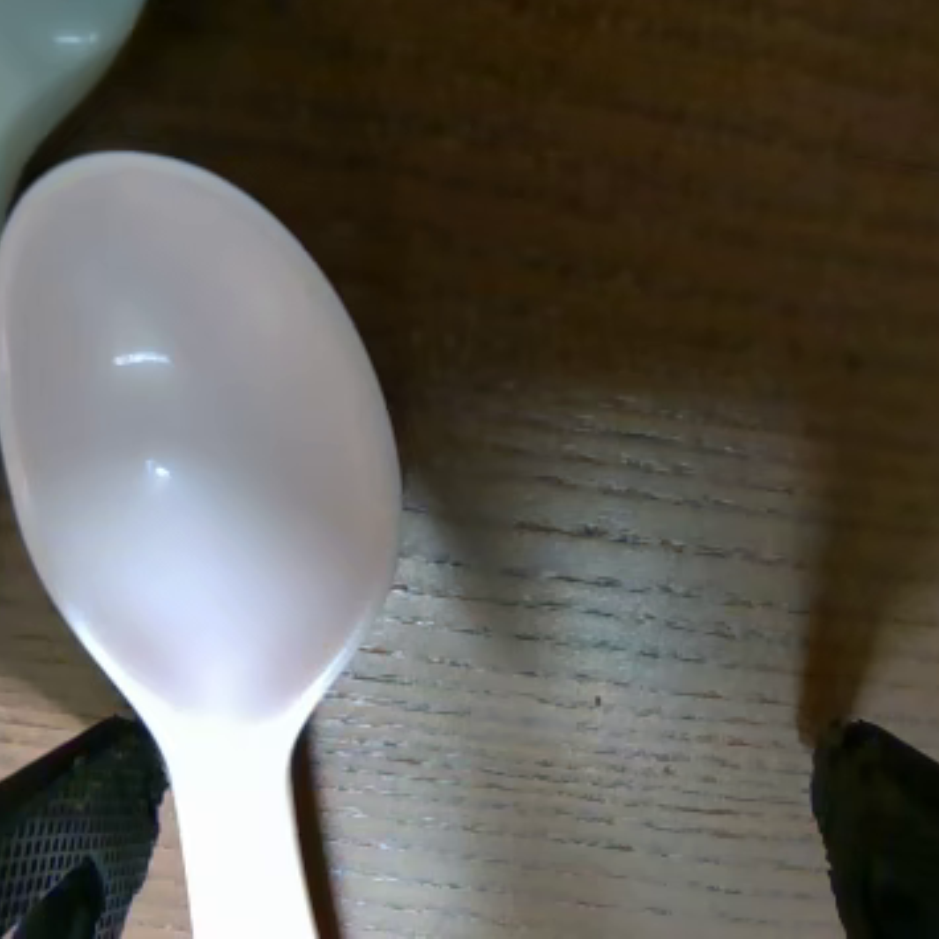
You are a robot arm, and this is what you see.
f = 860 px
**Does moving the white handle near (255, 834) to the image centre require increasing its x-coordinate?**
yes

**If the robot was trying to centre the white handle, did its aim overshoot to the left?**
no

